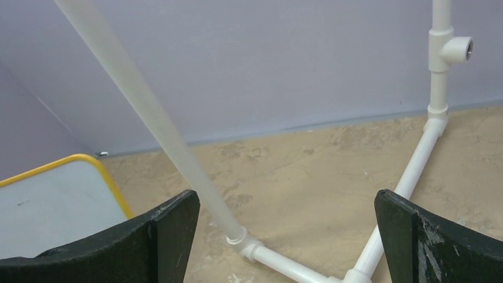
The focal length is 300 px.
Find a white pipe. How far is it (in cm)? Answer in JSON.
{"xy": [114, 62], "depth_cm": 27.1}
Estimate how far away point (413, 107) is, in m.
0.624
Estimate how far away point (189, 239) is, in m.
0.138
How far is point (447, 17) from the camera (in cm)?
42.1
